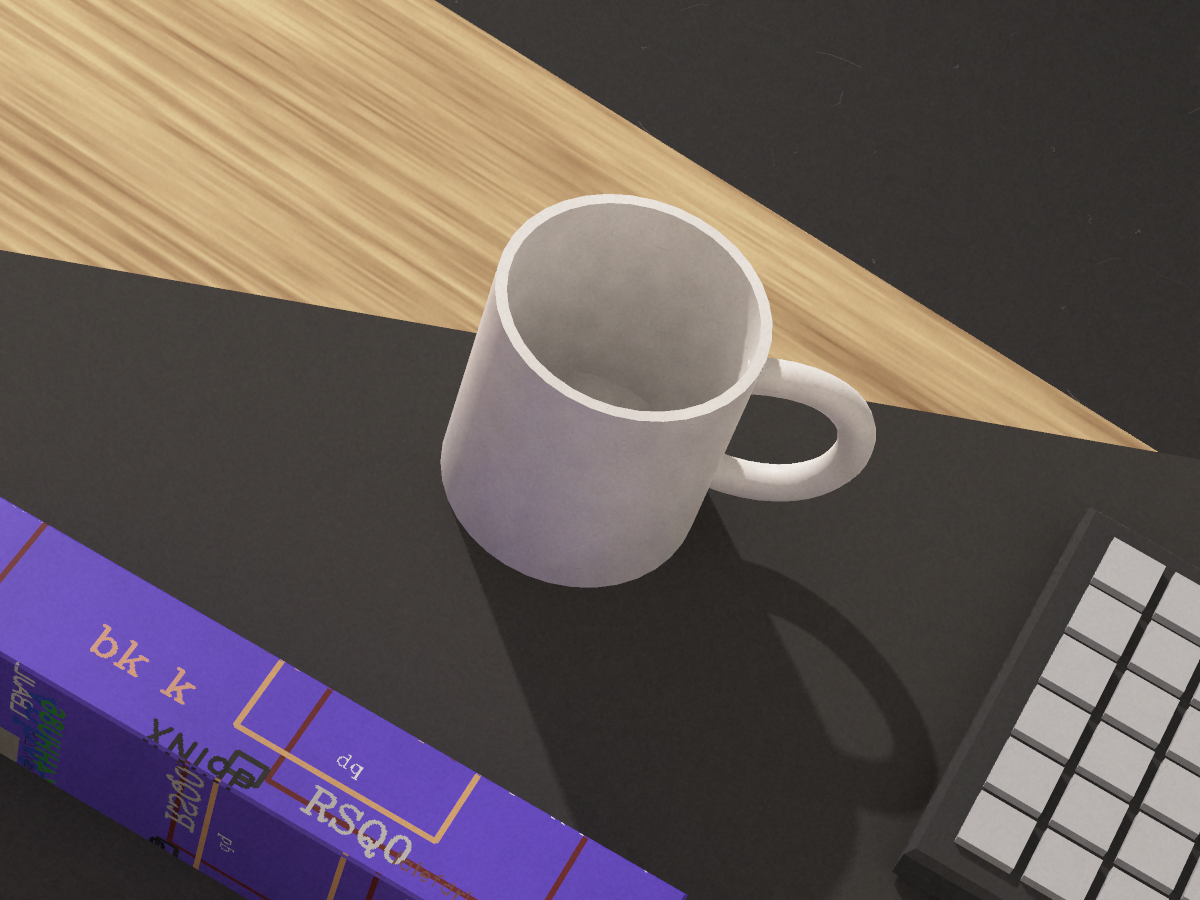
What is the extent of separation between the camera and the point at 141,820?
69.2 centimetres

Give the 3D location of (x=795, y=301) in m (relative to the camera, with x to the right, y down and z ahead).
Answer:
(0.057, -0.043, 0.842)

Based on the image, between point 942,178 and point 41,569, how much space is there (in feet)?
4.166

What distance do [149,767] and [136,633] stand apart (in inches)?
1.24

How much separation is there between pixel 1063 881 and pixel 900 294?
7.84 inches

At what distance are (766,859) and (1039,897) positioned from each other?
0.069 metres

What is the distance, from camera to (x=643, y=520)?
2.447 ft

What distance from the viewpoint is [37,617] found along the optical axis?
26.57 inches

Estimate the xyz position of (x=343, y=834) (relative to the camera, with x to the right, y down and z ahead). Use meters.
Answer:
(-0.058, 0.087, 0.661)

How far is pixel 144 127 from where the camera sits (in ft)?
2.706

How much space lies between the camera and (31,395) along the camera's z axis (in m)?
0.764

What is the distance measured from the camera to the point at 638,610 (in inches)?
30.23

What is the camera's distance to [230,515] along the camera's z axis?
75.6 centimetres

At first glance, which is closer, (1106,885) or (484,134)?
(1106,885)

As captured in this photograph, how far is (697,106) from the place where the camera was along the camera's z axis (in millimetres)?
1873

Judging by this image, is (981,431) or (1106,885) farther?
(981,431)

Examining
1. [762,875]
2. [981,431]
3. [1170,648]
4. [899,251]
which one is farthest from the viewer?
[899,251]

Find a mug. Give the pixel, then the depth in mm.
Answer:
[634,345], 790 mm
